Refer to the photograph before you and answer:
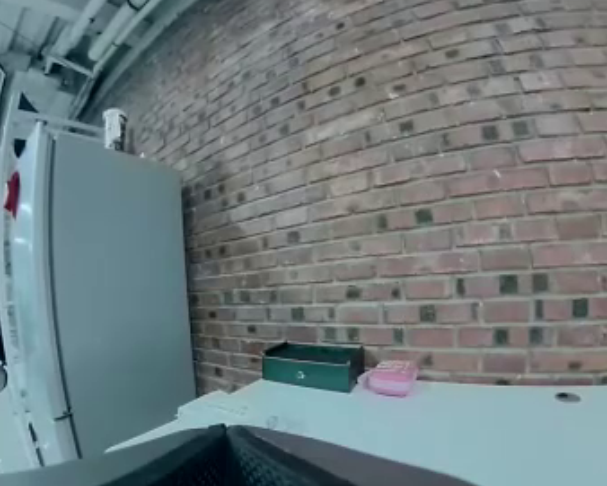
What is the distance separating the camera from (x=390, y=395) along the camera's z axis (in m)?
0.585

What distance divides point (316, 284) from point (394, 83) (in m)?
0.641

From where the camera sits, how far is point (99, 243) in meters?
0.677

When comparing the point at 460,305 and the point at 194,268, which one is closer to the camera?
the point at 460,305

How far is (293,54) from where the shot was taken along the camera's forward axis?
944mm

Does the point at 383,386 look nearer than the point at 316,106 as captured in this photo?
Yes

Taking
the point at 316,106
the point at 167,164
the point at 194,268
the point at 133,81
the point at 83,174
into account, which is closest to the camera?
the point at 83,174

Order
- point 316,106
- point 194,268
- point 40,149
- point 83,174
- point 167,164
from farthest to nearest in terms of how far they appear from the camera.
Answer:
point 167,164 > point 194,268 > point 316,106 > point 83,174 > point 40,149

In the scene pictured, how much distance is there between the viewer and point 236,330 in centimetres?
95.4

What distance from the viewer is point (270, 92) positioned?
0.972 metres

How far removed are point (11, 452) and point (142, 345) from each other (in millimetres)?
1861

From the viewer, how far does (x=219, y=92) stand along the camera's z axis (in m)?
1.085

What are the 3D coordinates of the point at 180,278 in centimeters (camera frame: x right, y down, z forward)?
(-47.1, 13.2, 96.9)

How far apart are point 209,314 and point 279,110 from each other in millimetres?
820

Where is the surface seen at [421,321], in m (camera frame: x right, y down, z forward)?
(0.316, 0.196, 0.705)

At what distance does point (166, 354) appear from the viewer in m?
0.841

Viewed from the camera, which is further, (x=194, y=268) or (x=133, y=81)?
(x=133, y=81)

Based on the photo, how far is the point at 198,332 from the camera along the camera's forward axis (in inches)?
40.92

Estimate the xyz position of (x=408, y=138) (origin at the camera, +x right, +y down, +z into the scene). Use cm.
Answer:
(29.5, -28.7, 76.4)

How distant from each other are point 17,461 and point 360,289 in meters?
2.406

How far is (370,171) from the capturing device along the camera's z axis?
0.800 metres

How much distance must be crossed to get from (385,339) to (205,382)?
76.8 cm

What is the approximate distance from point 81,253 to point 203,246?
0.494m
